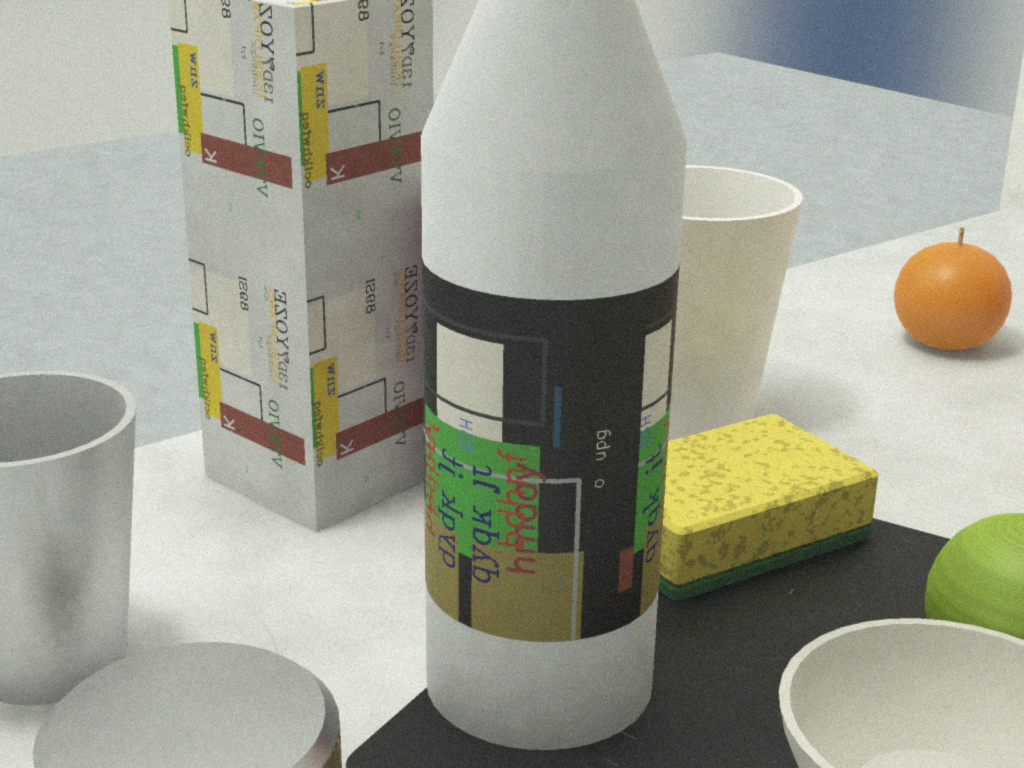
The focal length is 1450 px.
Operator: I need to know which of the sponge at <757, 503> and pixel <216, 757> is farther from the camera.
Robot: sponge at <757, 503>
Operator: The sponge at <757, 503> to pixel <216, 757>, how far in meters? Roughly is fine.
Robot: 0.23
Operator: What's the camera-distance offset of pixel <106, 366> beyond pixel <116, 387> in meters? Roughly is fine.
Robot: 2.65
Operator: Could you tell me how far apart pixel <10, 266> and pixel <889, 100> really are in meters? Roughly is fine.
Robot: 3.51
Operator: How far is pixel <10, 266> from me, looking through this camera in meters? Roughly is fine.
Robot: 3.72
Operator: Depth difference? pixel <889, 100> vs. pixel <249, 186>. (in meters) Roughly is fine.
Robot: 5.17
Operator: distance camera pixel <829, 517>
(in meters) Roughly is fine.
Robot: 0.56
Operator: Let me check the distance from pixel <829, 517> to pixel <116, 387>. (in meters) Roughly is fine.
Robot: 0.27
